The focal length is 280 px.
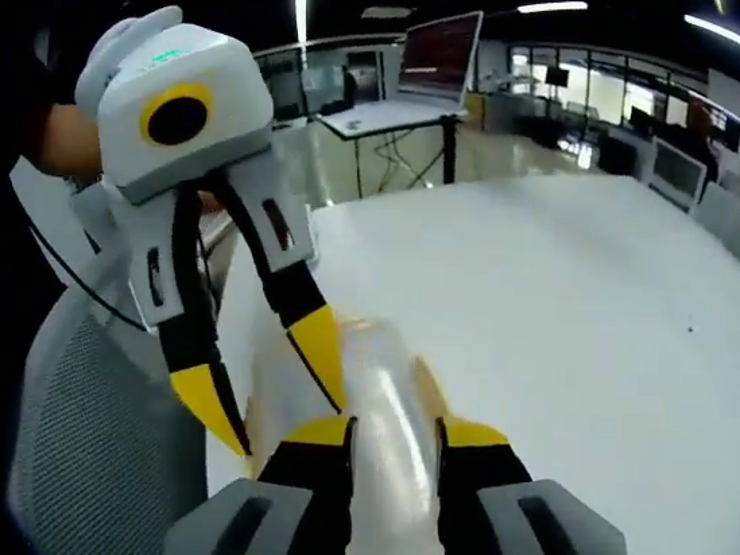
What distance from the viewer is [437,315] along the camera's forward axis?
0.284m

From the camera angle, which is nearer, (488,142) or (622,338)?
(622,338)

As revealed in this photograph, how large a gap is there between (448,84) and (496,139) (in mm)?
4277

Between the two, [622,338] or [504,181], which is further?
[504,181]

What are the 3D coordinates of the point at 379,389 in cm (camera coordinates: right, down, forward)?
(0.7, 9.5, 22.9)

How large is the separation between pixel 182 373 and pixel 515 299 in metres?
0.307

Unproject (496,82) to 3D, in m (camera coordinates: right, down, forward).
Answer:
(2.285, -3.737, 4.070)

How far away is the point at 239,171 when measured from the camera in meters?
0.117

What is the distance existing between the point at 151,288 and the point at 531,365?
0.929 ft

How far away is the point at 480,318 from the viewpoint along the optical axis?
273mm

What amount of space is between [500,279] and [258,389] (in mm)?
292

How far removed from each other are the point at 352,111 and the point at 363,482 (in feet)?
2.452

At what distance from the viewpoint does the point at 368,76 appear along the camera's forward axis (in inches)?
166.90

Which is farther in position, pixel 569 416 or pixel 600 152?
pixel 600 152

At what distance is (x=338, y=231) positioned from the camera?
0.447 meters

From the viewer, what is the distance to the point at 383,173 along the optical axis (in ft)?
3.069

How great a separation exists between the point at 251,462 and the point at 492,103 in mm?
5313

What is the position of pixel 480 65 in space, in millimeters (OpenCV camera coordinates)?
(2032, -4191, 4107)

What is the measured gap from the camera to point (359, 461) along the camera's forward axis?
0.182 m

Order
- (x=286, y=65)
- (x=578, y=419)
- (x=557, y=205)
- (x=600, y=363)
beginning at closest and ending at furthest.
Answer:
(x=578, y=419), (x=600, y=363), (x=557, y=205), (x=286, y=65)

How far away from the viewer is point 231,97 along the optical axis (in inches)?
3.12

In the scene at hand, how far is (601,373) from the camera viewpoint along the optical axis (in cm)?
19.5

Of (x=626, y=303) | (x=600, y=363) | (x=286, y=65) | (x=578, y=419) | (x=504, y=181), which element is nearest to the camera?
(x=578, y=419)
